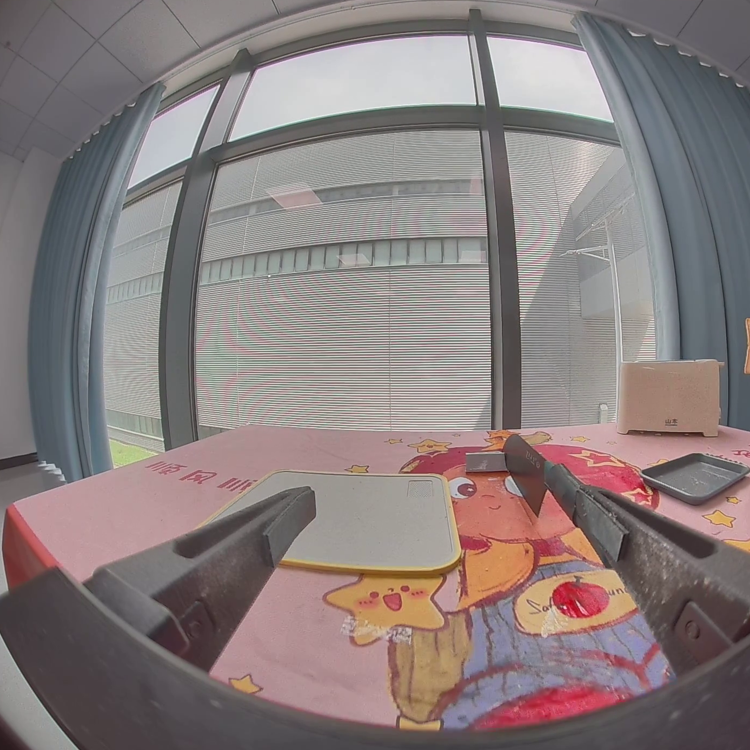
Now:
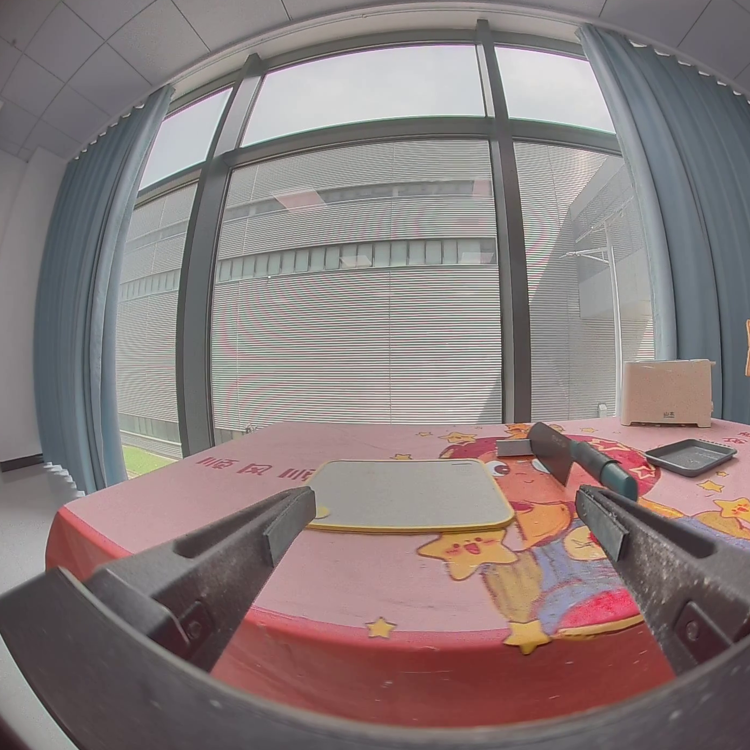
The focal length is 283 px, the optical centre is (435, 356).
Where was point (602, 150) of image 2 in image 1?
[600, 140]
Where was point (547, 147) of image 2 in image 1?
[545, 140]
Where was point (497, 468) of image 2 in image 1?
[461, 488]
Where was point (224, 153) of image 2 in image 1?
[210, 149]
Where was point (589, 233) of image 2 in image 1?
[590, 231]
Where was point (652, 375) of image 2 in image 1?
[652, 377]
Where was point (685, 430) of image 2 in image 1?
[689, 439]
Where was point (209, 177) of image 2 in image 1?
[194, 174]
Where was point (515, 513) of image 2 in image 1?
[463, 554]
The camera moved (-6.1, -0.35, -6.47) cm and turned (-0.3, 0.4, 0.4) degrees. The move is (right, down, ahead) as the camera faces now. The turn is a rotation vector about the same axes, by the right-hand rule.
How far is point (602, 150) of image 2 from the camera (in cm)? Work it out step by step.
Match in image 1: (600, 140)
Lens distortion: too large to triangulate
Depth by eye ≈ 105.0 cm
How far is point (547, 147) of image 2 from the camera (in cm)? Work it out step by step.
Match in image 1: (545, 140)
Lens distortion: too large to triangulate
Depth by eye ≈ 107.7 cm
